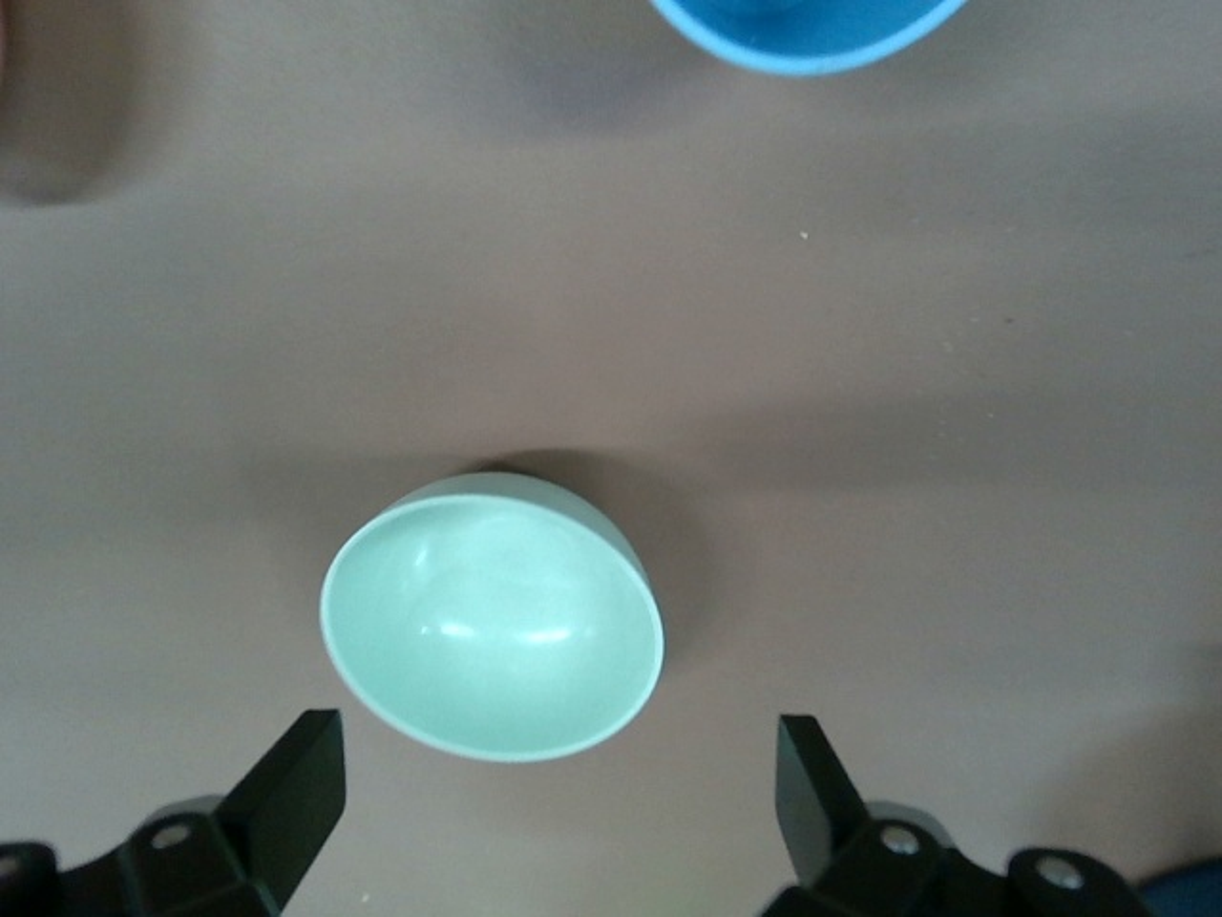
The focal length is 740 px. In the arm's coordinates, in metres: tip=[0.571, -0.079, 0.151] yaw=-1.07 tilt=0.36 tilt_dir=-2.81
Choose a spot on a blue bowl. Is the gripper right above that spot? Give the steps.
Blue bowl: at (816, 46)
Going straight down, the gripper lands at: (608, 434)
Offset right in the picture ~ 0.052 m
Offset up in the picture ~ 0.135 m
Picture right, in the arm's axes = (cos(yaw), sin(yaw)) = (cos(-1.07), sin(-1.07)) = (0.480, -0.877)
Picture up, in the arm's axes = (-sin(yaw), cos(yaw)) = (0.877, 0.480)
Move = offset right * picture right + offset up * picture up = 0.052 * (0.480, -0.877) + 0.135 * (0.877, 0.480) = (0.143, 0.019) m
New position = tip + move = (0.571, -0.079) + (0.143, 0.019) = (0.714, -0.060) m
Length of the move = sqrt(0.143**2 + 0.019**2) = 0.144 m
Lined up (within 0.02 m)? 0.144 >= 0.02, so no
